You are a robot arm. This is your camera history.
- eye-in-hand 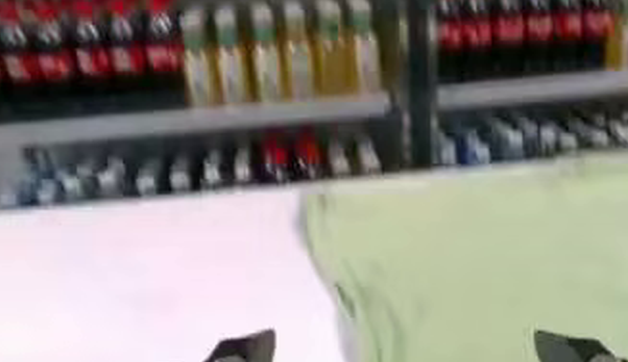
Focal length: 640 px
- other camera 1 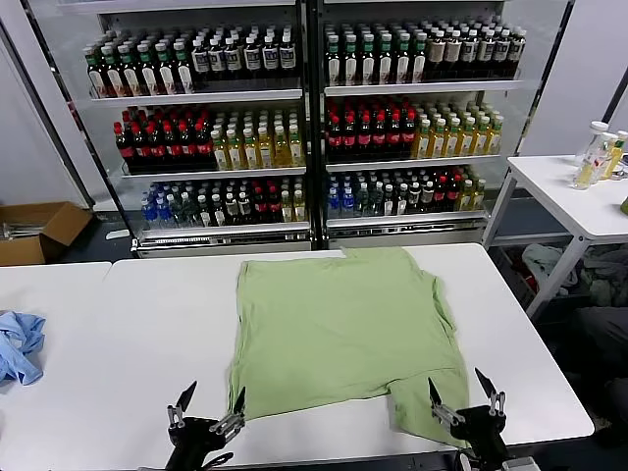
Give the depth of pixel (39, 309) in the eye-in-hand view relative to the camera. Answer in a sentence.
Along the camera's viewing axis, pixel (39, 309) in the eye-in-hand view is 43.7 centimeters out.
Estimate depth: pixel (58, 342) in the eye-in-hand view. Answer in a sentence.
Relative to the camera, pixel (58, 342) in the eye-in-hand view sits at a depth of 40.4 centimeters.
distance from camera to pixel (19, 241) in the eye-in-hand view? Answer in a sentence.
In camera coordinates, pixel (19, 241) in the eye-in-hand view has a depth of 52.5 centimeters.
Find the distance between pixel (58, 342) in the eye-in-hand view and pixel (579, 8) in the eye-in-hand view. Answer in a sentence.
Taking depth into account, pixel (58, 342) in the eye-in-hand view and pixel (579, 8) in the eye-in-hand view are 111.9 centimeters apart.
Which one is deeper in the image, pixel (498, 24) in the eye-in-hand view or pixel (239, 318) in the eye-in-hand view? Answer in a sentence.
When pixel (239, 318) in the eye-in-hand view and pixel (498, 24) in the eye-in-hand view are compared by camera distance, the farther is pixel (498, 24) in the eye-in-hand view.
